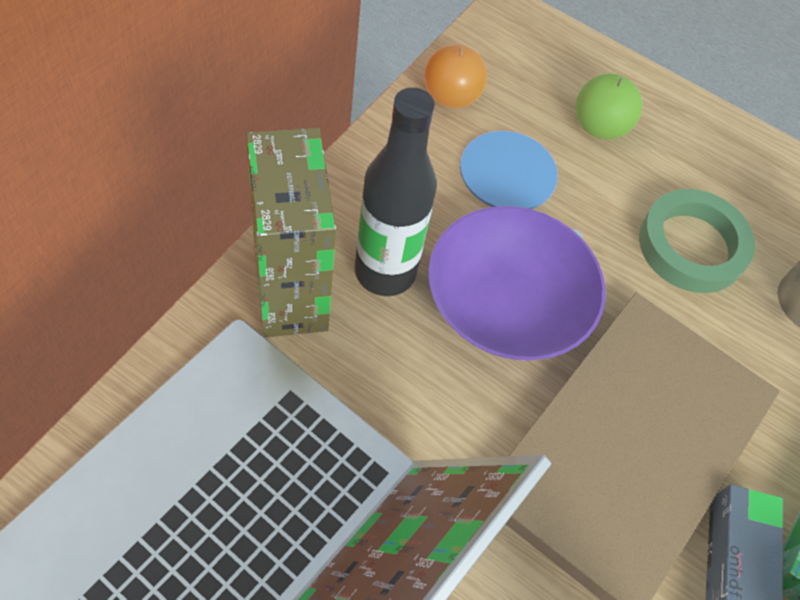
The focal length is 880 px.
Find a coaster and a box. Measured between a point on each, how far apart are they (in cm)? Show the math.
Coaster: pixel (508, 170), depth ~ 91.2 cm
Box: pixel (291, 230), depth ~ 65.4 cm
Offset in the image plane ~ 21.0 cm
Depth offset = 91.2 - 65.4 = 25.8 cm
Total distance = sqrt(offset in the image plane**2 + depth offset**2) = sqrt(21.0**2 + 25.8**2) = 33.3 cm
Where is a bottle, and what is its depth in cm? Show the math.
Position in the image: (397, 199)
Edges: (363, 187), (434, 195)
Size in pixels = sqrt((434 - 363)**2 + (195 - 187)**2) = 71 px
Real size ~ 5.8 cm
Depth = focal length * real size / size in pixels = 880 * 5.8 / 71 = 71.9 cm
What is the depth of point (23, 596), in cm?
65.2
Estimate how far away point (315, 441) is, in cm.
73.5
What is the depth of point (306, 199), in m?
0.669
